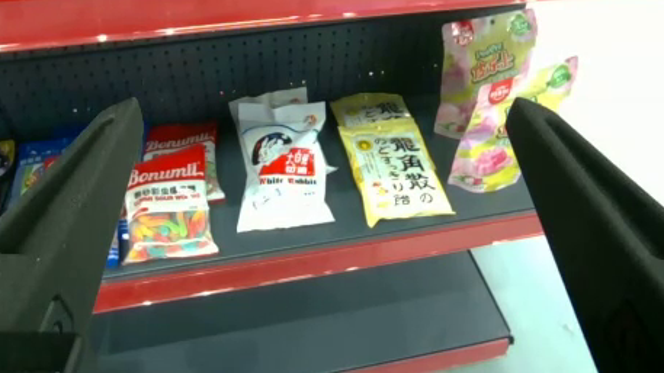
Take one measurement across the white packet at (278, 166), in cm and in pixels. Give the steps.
Actual size ~ 12.6 cm
Opposite edges: (246, 167), (326, 166)
Size in pixels = sqrt((326 - 246)**2 + (167 - 166)**2) = 80 px
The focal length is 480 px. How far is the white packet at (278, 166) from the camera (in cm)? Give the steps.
Distance from the camera = focal length * actual size / size in pixels = 480 * 12.6 / 80 = 75.6 cm
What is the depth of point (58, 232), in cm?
7.9
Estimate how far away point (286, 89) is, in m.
0.876
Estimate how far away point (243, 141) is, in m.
0.768
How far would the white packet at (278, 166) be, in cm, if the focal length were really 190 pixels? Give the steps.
Distance from the camera = focal length * actual size / size in pixels = 190 * 12.6 / 80 = 29.9 cm
